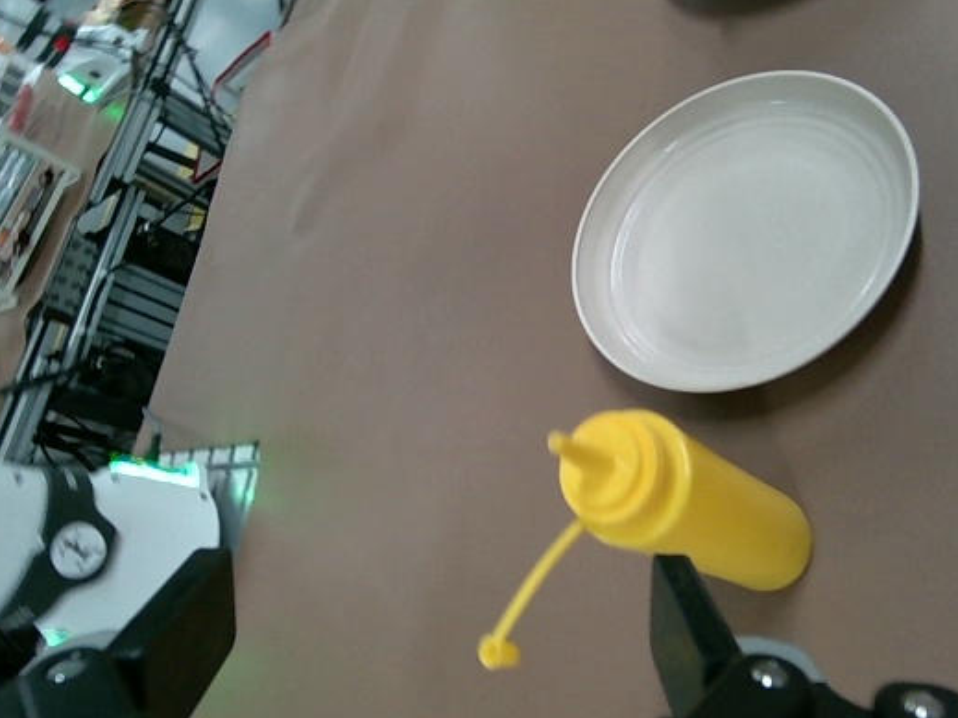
**How broad is the white plate, in centimetres? Roughly is fine.**
20 cm or so.

**How far do you reckon the white plate at x=742, y=233 is from the yellow bottle at x=645, y=486, in centimetres? Roughly is fine.**
~23 cm

**Pick the farther one: the white plate or the yellow bottle.**
The white plate sits farther back.

